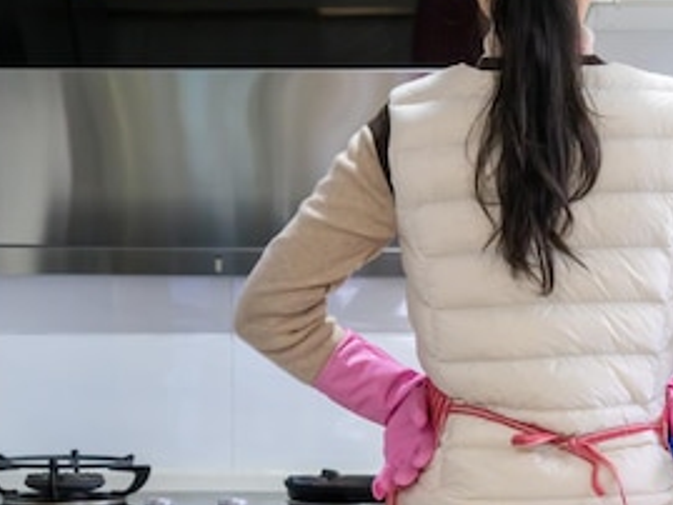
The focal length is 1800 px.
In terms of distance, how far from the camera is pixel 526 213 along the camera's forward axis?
1.64 meters

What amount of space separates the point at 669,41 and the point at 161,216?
916mm

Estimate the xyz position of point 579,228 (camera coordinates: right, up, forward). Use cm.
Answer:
(23, 2, 167)

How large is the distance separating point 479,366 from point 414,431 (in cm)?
11

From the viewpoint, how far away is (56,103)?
9.67 ft

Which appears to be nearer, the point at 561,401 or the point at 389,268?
the point at 561,401

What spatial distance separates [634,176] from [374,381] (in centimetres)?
36

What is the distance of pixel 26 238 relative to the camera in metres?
2.97

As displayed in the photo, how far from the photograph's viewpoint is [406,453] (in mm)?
1731

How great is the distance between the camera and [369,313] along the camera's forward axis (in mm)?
3102

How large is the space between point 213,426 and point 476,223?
1.49 metres

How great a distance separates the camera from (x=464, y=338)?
169 centimetres

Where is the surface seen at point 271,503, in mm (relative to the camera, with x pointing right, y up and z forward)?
(-104, -402, 2881)

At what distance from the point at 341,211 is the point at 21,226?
4.25 ft

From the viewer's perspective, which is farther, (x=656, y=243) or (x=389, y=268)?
(x=389, y=268)

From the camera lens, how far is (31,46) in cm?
289

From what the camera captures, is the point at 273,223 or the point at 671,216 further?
the point at 273,223

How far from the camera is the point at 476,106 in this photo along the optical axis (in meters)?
1.70

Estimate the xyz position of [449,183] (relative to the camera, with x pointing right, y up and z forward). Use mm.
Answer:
(106, 65, 1695)

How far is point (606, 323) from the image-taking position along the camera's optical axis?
167 centimetres

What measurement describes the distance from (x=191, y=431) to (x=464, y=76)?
1497 mm
